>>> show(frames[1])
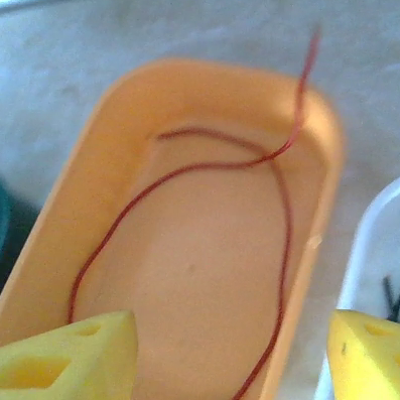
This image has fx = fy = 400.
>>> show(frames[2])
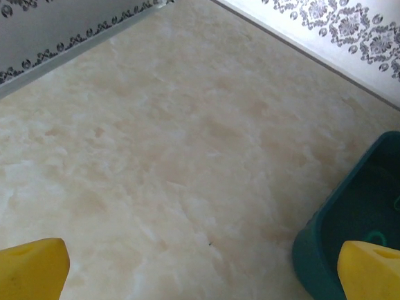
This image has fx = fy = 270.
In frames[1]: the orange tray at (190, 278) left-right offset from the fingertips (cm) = 2.7 to the left
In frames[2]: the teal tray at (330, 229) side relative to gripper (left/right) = right
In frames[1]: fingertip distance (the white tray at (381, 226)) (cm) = 13.5
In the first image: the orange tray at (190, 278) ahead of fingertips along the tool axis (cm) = 14.5
